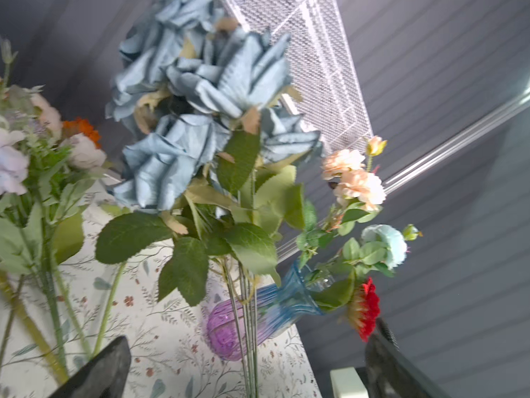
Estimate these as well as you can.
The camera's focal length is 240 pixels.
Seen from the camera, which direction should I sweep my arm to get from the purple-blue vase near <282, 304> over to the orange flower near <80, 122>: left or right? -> Left
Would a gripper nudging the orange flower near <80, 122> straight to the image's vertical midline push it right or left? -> Right
